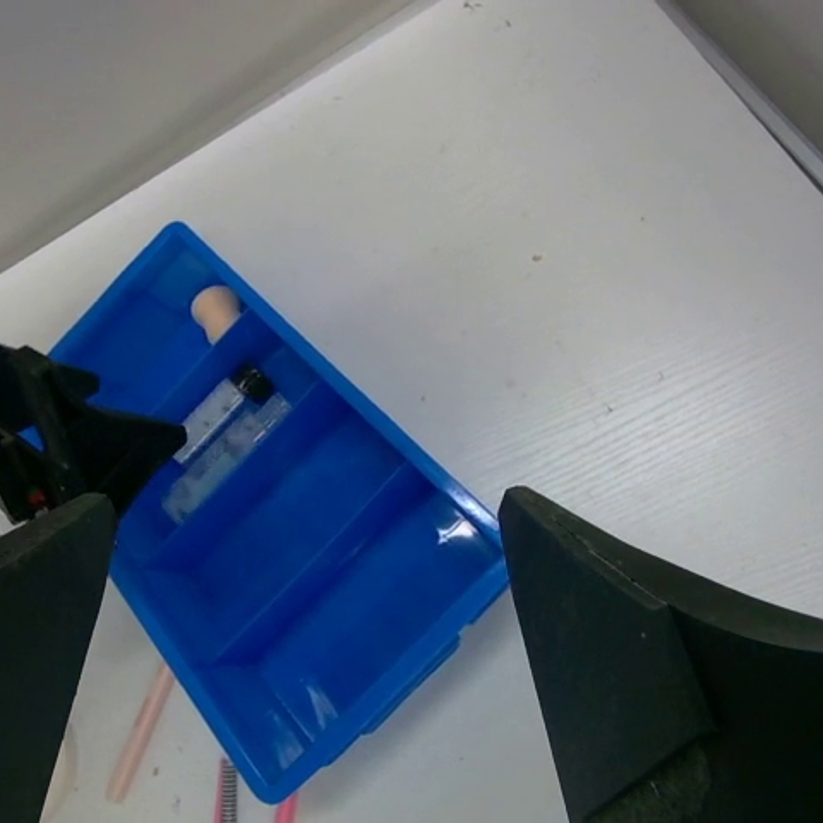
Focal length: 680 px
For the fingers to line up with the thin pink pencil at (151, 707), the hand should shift 12.2 cm to the left.
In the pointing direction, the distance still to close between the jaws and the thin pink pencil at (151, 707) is 7.0 cm.
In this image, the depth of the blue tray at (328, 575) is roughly 44.4 cm.
